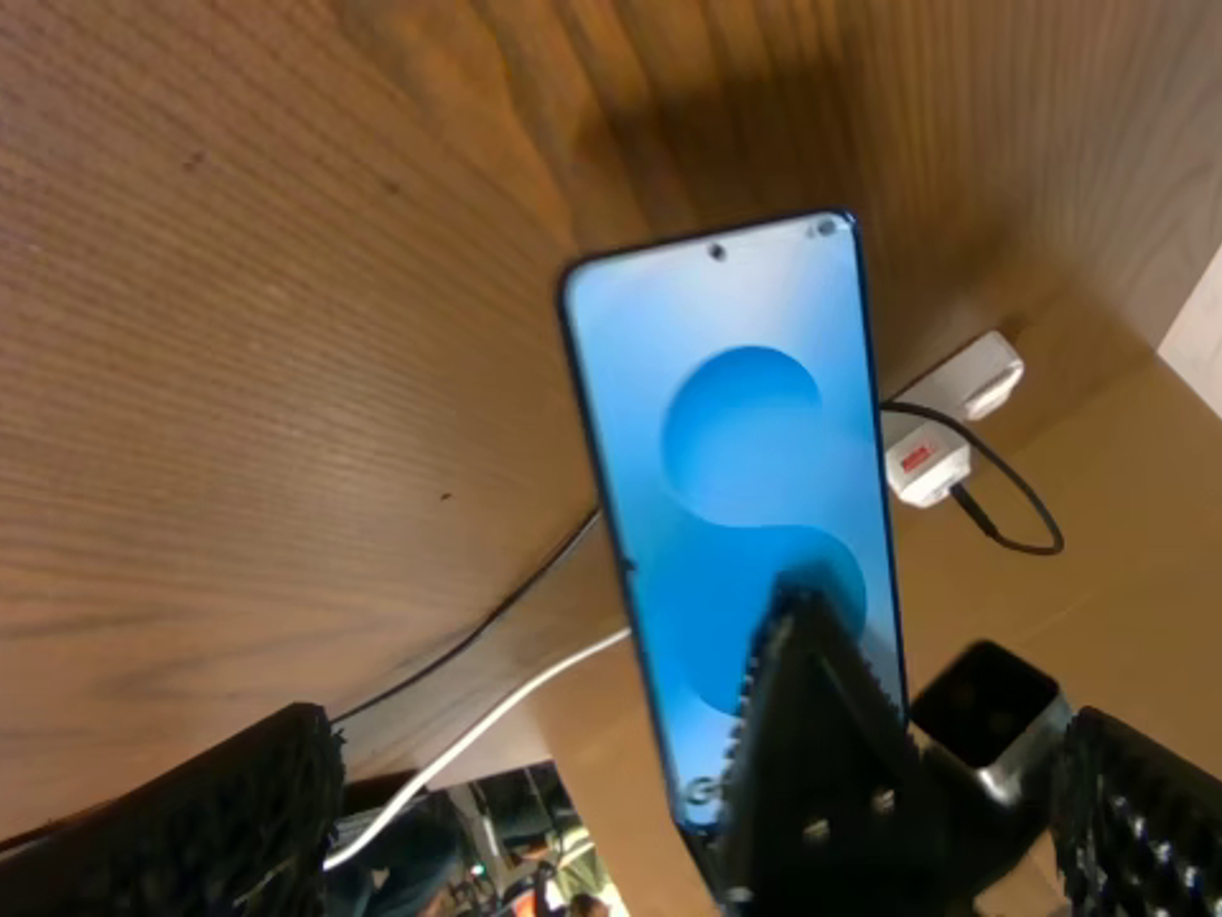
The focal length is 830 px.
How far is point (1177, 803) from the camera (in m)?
0.072
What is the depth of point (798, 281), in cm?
19.0
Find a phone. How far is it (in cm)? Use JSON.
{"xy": [714, 319], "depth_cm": 18.6}
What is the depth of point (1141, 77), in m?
0.325
